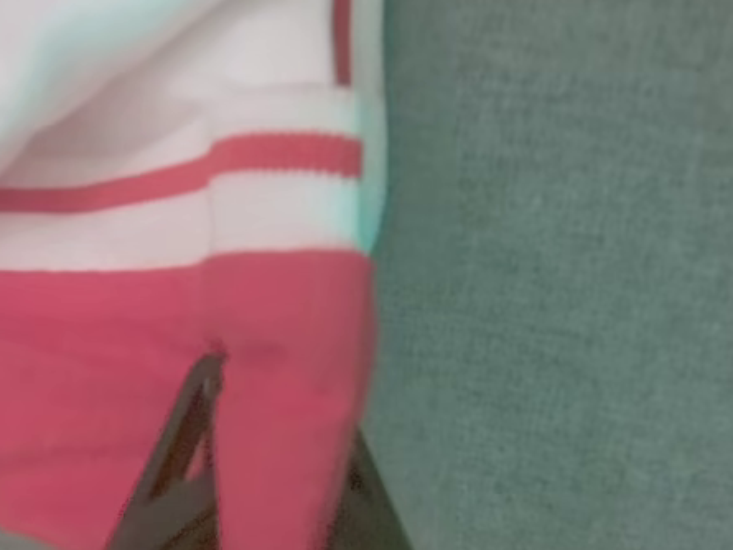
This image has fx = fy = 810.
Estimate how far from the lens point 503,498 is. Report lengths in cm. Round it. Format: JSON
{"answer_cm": 15}

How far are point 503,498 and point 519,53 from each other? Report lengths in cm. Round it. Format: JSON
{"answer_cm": 8}

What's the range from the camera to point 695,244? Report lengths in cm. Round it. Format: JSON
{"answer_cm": 13}

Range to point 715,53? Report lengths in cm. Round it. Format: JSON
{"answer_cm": 12}

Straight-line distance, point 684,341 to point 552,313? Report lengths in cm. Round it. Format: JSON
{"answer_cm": 2}

